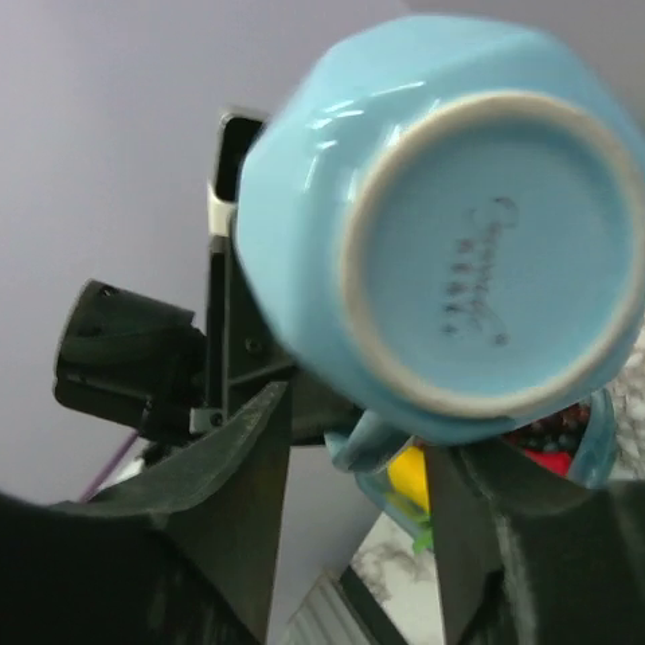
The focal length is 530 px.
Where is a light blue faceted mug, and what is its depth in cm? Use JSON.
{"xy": [457, 207], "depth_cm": 7.3}
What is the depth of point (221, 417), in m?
0.217
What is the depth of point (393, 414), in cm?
8.2
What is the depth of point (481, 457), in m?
0.091
